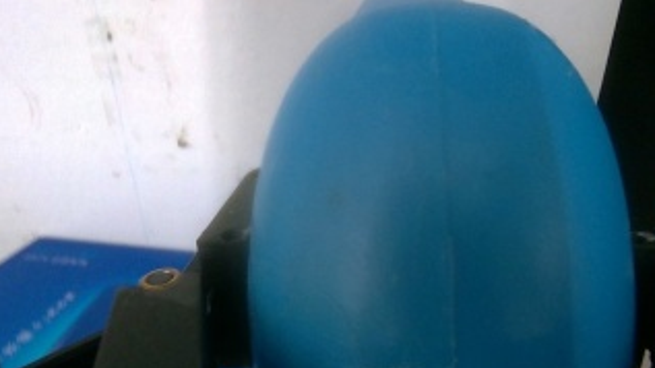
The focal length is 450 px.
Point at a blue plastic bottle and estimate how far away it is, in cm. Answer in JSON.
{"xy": [443, 267], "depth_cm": 6.2}
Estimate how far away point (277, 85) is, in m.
0.274
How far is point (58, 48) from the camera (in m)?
0.275
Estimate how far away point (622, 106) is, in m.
0.347
